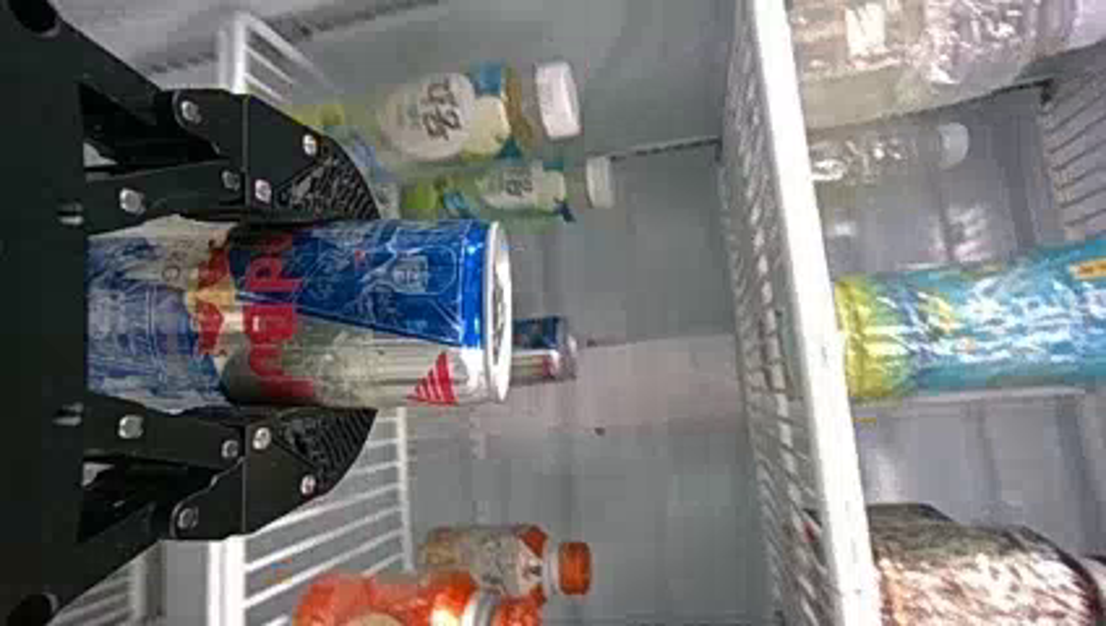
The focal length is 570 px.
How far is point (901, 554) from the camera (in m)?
0.255
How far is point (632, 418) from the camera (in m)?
0.564
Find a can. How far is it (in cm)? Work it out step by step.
Pixel: (546, 350)
Edge pixels: (545, 319), (545, 382)
Size in pixels = 382 − 319 = 63 px
Real size ≈ 4.8 cm
Distance = focal length × real size ÷ size in pixels = 570 × 4.8 ÷ 63 = 43.4 cm
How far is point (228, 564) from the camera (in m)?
0.275
